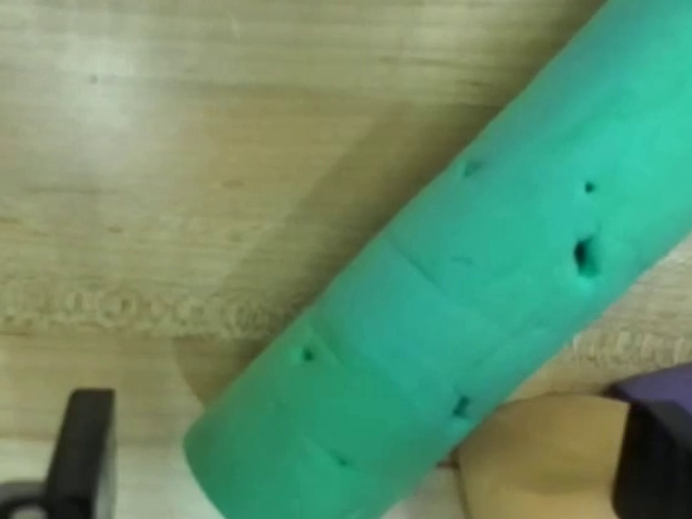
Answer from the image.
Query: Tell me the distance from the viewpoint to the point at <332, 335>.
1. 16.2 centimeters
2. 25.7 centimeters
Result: 1
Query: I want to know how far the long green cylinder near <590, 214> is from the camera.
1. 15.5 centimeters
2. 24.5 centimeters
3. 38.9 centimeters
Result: 1
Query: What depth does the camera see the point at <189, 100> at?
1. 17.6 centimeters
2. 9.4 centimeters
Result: 1
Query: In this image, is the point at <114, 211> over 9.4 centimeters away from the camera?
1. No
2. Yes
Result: 2
